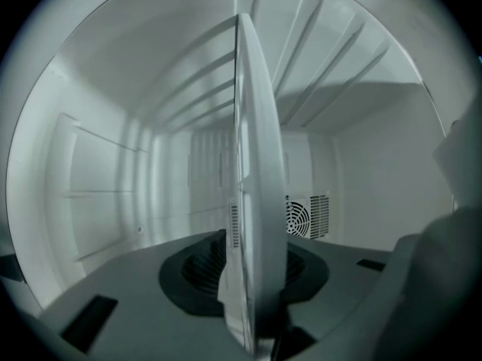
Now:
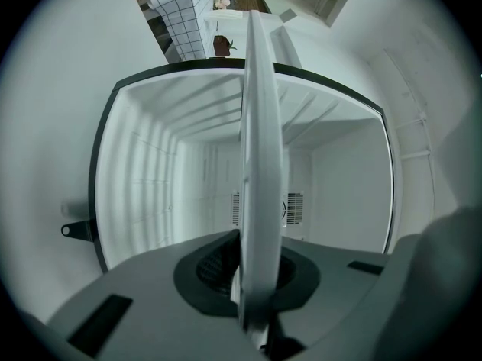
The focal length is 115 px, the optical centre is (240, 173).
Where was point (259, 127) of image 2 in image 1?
moved
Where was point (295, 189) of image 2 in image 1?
[318, 190]
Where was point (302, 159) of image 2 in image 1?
[324, 148]
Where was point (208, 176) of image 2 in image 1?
[193, 180]
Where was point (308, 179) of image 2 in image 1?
[334, 175]
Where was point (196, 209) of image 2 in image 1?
[181, 229]
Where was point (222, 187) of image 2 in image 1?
[215, 195]
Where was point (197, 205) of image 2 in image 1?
[181, 223]
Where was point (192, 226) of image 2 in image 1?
hidden
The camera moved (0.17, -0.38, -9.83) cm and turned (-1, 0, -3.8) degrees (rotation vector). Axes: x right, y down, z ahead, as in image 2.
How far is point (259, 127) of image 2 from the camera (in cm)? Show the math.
Same point in image 1: it moved, so can't triangulate
Estimated depth ≈ 5.4 cm
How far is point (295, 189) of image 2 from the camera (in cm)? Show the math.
Same point in image 1: (318, 190)
Lens distortion: too large to triangulate
Estimated depth ≈ 30.3 cm
